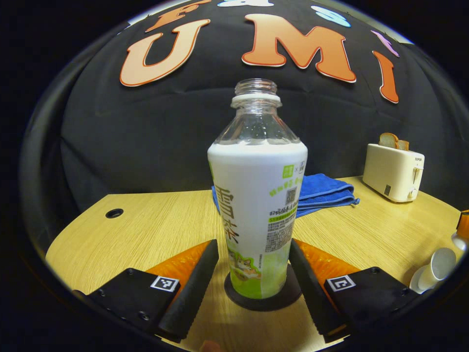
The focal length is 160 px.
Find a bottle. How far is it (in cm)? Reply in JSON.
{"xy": [257, 152], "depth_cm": 6.9}
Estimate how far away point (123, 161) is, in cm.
35.6
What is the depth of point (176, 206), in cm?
34.3
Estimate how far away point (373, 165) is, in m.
0.37
